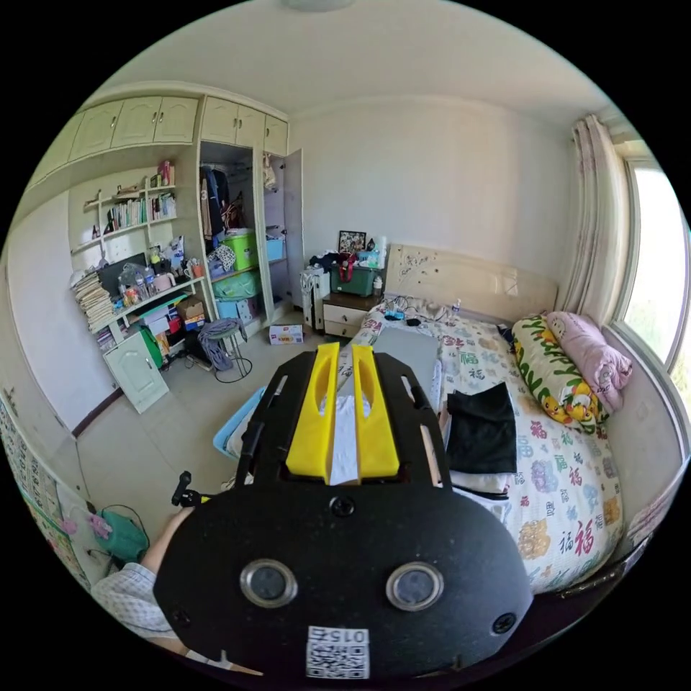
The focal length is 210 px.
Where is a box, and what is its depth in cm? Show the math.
Position in the image: (286, 335)
Edges: (269, 335), (302, 333)
Span in the image = √((302 − 269)² + (335 − 333)²) = 33 px
True span ≈ 56.1 cm
Depth = focal length × true span ÷ span in the image = 210 × 56.1 ÷ 33 = 357.0 cm
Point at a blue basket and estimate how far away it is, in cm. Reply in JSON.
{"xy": [222, 437], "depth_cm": 126.0}
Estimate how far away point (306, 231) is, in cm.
341.5
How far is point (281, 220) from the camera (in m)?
3.458
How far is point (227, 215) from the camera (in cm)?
267.8
